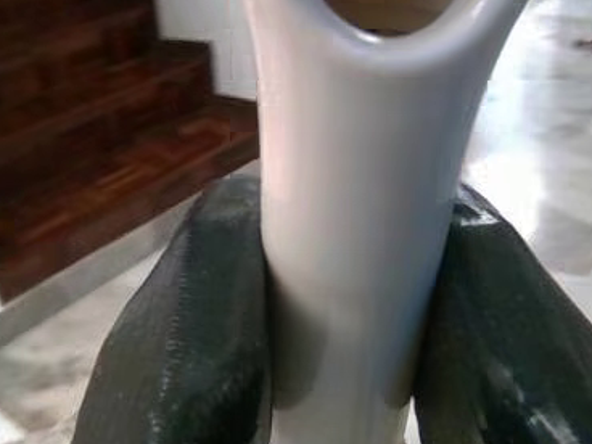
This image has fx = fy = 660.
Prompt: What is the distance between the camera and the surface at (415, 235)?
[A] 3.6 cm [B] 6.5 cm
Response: [B]

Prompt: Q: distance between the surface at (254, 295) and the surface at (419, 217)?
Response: 1.8 cm

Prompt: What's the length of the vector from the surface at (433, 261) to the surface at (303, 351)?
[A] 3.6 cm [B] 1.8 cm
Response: [B]

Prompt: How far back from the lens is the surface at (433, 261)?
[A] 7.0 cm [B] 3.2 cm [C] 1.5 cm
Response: [A]

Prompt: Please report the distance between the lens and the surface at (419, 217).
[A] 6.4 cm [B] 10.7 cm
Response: [A]

